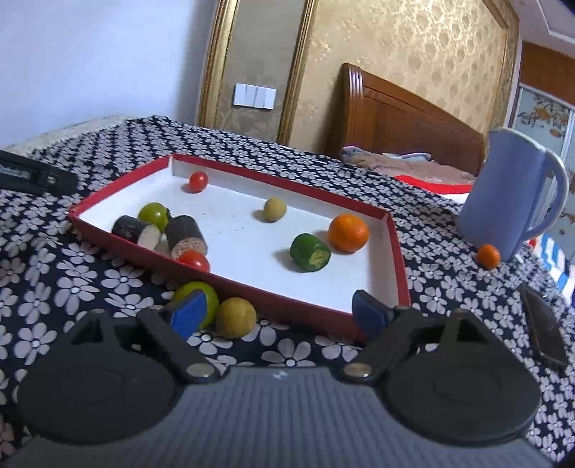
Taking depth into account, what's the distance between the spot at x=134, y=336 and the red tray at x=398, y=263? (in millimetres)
roughly 236 mm

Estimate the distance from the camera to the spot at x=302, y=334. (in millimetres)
Roughly 188 mm from the viewpoint.

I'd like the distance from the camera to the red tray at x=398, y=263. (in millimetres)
The camera is 243 mm from the red tray at x=398, y=263.

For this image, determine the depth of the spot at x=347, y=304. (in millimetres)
The camera is 225 mm from the spot at x=347, y=304.

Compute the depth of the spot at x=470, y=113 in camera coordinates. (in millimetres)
Maybe 1709 mm.

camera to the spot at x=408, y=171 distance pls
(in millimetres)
Approximately 1104 mm.

